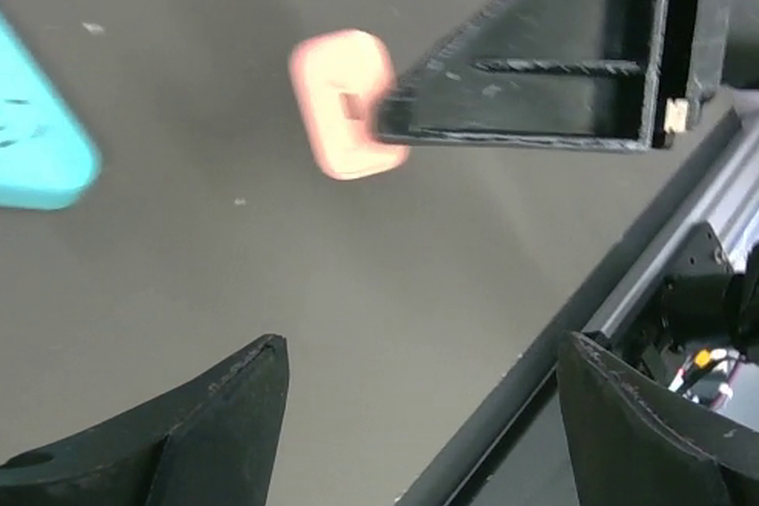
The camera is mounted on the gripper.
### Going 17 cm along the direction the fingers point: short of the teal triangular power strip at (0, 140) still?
No

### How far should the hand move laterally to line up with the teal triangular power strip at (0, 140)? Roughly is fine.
17 cm left

